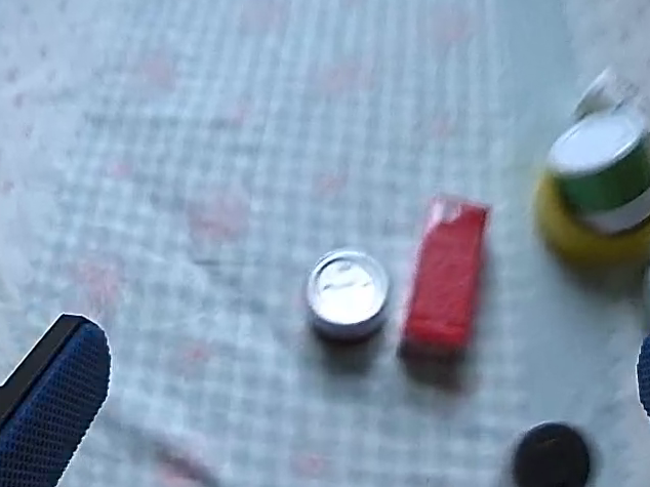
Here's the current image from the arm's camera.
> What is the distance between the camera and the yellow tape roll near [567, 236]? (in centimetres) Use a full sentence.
The yellow tape roll near [567, 236] is at a depth of 43.5 centimetres.
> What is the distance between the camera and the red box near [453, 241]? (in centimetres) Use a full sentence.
The red box near [453, 241] is at a depth of 41.7 centimetres.
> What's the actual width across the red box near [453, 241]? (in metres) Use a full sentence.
Side to side, the width of the red box near [453, 241] is about 0.042 metres.
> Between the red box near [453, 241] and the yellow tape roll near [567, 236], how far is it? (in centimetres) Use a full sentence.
From the yellow tape roll near [567, 236] to the red box near [453, 241] it is 8.7 centimetres.
